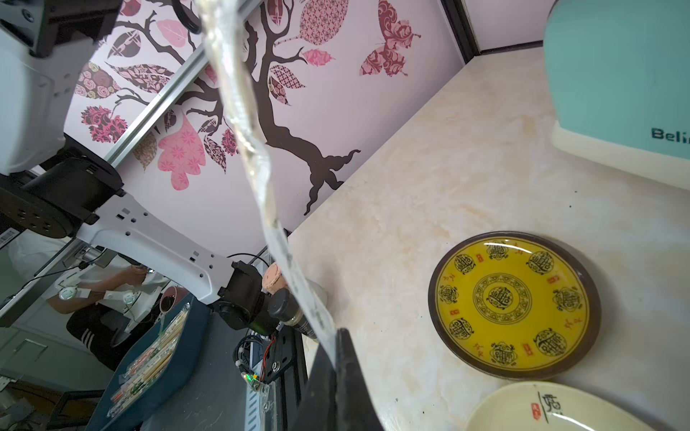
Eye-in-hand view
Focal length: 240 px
offset fingertips→the cream plate located at (528, 404), gripper frame, all three axes
Use millimetres. Tell me briefly. 159 millimeters to the right, 139 millimeters down and 50 millimeters forward to get there.
Advance the TCP 60 millimeters along its approach direction: would it remain short of the yellow plate located at (516, 307)? Yes.
Tell me whether the yellow plate located at (516, 307) is left or right of the end effector. Tell me briefly. I'm going with right.
